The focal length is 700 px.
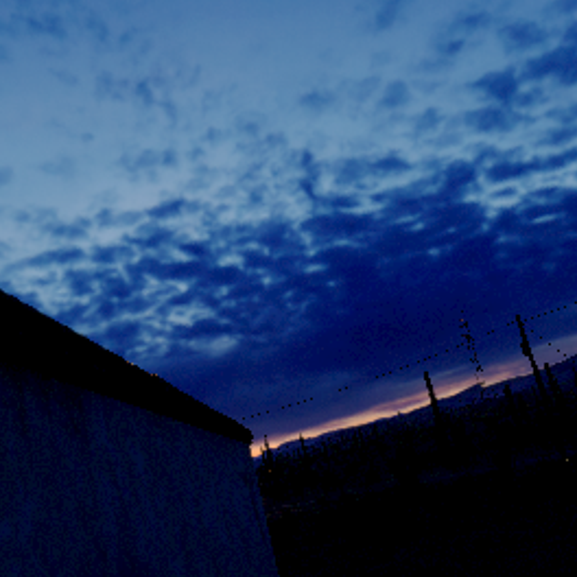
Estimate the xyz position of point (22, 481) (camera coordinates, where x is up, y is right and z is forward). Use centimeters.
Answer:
(-79, -108, 288)

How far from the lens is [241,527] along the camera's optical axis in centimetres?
921

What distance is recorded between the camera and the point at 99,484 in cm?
383

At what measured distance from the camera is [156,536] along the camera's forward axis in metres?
4.76

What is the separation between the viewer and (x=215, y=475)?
317 inches

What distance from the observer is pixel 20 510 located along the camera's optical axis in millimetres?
2791

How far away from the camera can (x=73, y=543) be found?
128 inches

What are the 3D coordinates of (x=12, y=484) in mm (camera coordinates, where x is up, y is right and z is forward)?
(-766, -1082, 2771)

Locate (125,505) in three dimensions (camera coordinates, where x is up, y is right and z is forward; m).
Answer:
(-1.31, -0.98, 4.22)

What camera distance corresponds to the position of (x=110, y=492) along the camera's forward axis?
3990mm

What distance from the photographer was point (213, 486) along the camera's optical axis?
25.3 ft

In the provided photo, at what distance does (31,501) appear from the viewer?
2.91m
